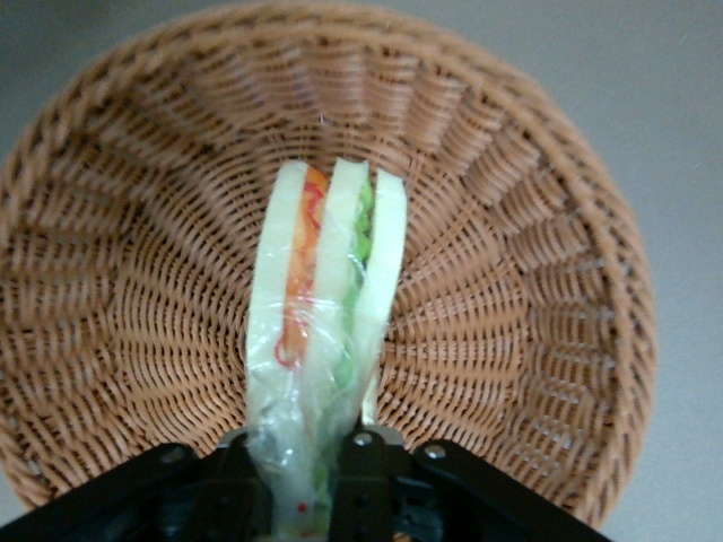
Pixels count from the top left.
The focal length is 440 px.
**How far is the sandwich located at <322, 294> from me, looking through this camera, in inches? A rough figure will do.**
6

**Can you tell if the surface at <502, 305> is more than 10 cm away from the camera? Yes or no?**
yes

